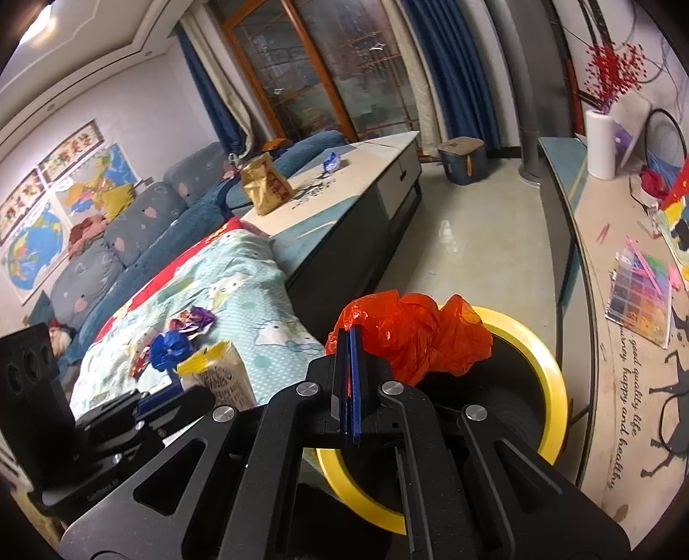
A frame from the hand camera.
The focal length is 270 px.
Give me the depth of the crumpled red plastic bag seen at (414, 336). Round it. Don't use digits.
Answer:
Thirteen centimetres.
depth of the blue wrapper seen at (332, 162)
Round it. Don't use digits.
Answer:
One hundred twenty-one centimetres.
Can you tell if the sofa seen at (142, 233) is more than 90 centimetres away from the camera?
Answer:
Yes.
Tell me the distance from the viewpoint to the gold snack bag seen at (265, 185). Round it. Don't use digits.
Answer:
One hundred seven centimetres.
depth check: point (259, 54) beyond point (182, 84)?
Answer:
No.
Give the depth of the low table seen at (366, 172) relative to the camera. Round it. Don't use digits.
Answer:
One hundred six centimetres.
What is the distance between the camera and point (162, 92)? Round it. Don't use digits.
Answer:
Two hundred twenty centimetres.
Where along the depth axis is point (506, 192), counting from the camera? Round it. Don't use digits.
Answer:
One hundred twenty-eight centimetres.
